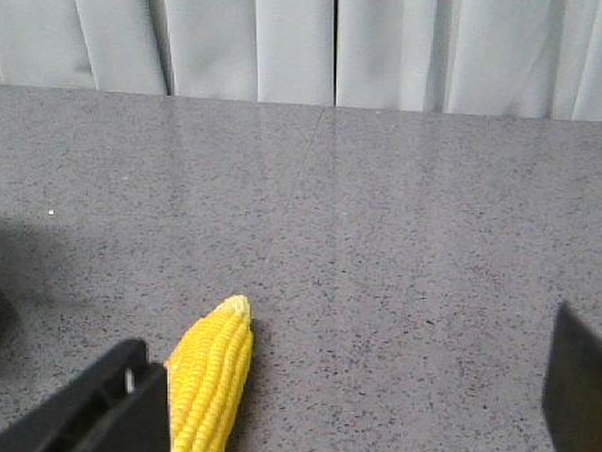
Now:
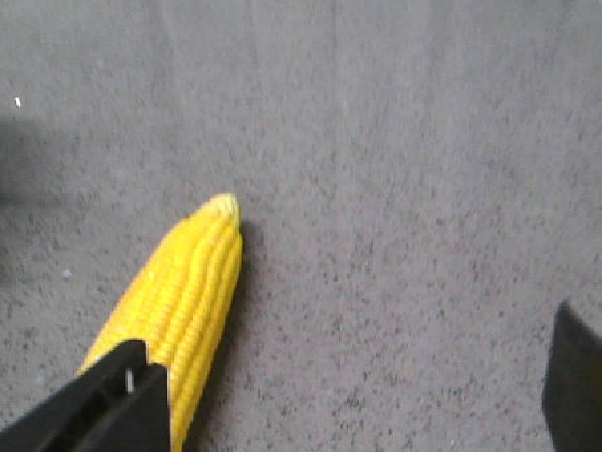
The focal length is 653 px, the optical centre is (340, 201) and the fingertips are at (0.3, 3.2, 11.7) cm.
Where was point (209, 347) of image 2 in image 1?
[224, 432]
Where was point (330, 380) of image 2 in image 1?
out of view
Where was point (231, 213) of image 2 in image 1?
[244, 311]
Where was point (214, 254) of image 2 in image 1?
[229, 348]
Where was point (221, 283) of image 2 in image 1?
[234, 374]
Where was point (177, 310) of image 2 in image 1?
[197, 396]
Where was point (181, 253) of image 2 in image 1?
[200, 346]
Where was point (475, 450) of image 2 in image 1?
out of view
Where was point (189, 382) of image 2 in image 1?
out of view
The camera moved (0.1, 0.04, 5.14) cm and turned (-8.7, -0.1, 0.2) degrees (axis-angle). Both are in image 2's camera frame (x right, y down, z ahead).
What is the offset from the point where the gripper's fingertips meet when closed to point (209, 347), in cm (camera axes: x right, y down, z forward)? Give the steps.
Match in image 1: (224, 432)
Lens distortion: small
Without the rotation = (224, 432) rotated by (8.7, 0.1, -0.2) degrees = (230, 326)
Disparity in x = 230 − 209 = 21 px
Pixels from centre = 230 − 340 = -110 px
Depth = (focal length × move right − pixels from centre × move ahead) / disparity = (653 × 0.1 − (-110) × 5.14) / 21 = (65.3 − (-565.4)) / 21 = 630.7 / 21 = 30.0 cm
Right of the camera = (x − centre x) × depth / focal length = (209 − 340) × 30.0 / 653 = -6.0 cm
Down from the camera = (y − centre y) × depth / focal length = (347 − 201) × 30.0 / 653 = 6.7 cm
From the fingertips = (right, down, depth) − fingertips = (-6.0, 6.7, 30.0) − (0.3, 3.2, 11.7) = (-6.3, 3.5, 18.3) cm
Between the fingers? no
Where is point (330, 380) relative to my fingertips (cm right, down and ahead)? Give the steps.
Match in image 1: out of view, so can't triangulate
Depth ≈ 30.9 cm
Right of the camera = (x − centre x) × depth / focal length = (330 − 340) × 30.9 / 653 = -0.5 cm
Down from the camera = (y − centre y) × depth / focal length = (380 − 201) × 30.9 / 653 = 8.5 cm
From the fingertips = (right, down, depth) − fingertips = (-0.5, 8.5, 30.9) − (0.3, 3.2, 11.7) = (-0.8, 5.3, 19.2) cm
Between the fingers? no
